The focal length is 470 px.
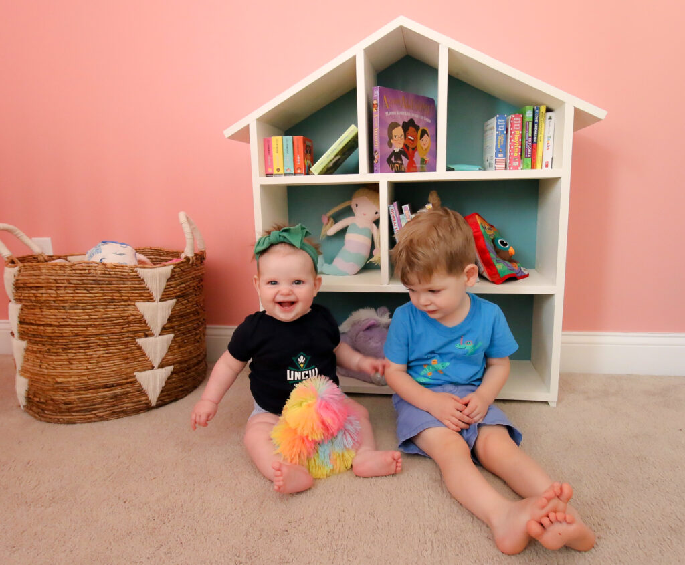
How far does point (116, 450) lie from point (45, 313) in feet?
1.28

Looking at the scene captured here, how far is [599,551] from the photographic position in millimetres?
726

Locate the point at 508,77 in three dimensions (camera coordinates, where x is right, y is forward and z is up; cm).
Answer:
(41, 116, 51)

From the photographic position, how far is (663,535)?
758 millimetres

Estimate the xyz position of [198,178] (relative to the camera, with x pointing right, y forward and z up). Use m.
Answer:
(-0.48, 1.58, 0.35)

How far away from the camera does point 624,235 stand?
1410 mm

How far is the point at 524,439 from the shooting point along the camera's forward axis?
3.53 feet

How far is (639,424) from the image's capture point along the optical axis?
1.14 meters

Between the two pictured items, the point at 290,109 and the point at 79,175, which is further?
the point at 79,175

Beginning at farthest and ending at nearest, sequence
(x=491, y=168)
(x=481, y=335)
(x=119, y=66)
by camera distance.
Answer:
(x=119, y=66) → (x=491, y=168) → (x=481, y=335)

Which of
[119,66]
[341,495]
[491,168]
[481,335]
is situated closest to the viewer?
[341,495]

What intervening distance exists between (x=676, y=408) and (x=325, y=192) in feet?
3.78

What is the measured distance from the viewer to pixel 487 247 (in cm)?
126

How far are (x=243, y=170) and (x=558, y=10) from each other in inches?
40.9

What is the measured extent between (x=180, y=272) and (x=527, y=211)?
1.03 meters

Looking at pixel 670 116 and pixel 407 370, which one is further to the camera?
pixel 670 116

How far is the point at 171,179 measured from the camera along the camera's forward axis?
160 cm

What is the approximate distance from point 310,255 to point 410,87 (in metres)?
0.71

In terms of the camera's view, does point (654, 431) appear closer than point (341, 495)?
No

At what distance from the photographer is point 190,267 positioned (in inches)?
52.0

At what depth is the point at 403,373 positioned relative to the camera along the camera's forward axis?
1.07 metres

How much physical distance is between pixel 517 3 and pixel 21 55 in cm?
162

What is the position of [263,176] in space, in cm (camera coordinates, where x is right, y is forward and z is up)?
(-21, 127, 29)
